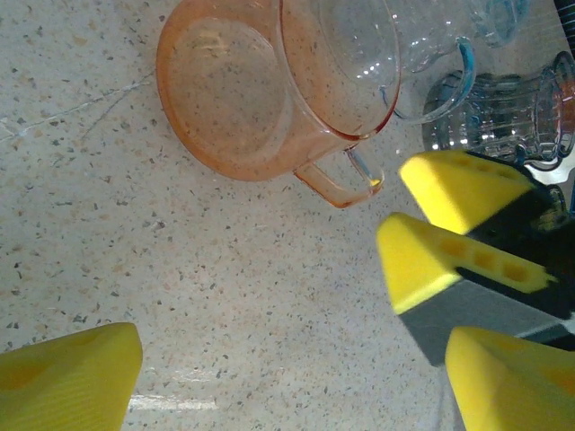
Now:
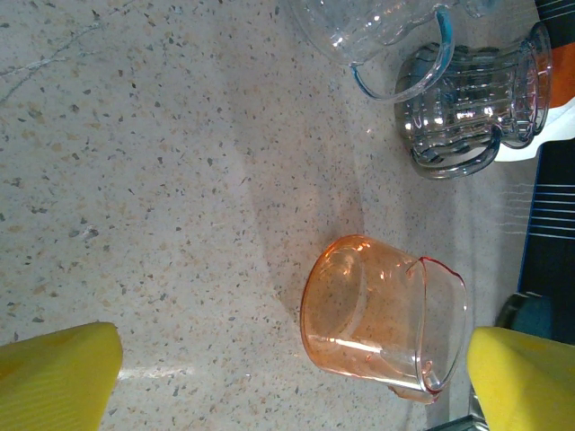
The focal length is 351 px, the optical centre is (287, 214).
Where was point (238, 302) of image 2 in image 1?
[276, 298]
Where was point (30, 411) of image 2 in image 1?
on the gripper
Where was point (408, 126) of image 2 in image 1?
[435, 146]
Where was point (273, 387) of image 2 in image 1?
[304, 383]
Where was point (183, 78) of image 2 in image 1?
[238, 100]
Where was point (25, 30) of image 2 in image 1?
[124, 62]
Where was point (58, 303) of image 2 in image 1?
[130, 282]
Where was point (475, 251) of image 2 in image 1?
hidden
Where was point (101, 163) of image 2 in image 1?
[171, 168]
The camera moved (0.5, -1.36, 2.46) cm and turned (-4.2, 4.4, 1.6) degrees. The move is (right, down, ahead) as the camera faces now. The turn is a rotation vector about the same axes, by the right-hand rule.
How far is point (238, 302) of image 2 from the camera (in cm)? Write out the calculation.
In image 1: (276, 298)
Lens distortion: small
With the camera's turn undone = (276, 298) rotated by (4.2, -4.4, -1.6) degrees = (251, 272)
Parallax in y = 272 - 302 = -30 px
Pixels from centre = 272 - 214 = 58 px
Depth = (focal length · move down - pixels from centre · move ahead) / parallax = (351 · (-1.36) - 58 · 2.46) / (-30) = (-477.36 - 142.68) / (-30) = -620.04 / (-30) = 20.7 cm
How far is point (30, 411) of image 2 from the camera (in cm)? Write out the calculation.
In image 1: it moves with the camera, so can't triangulate
Depth ≈ 6.4 cm
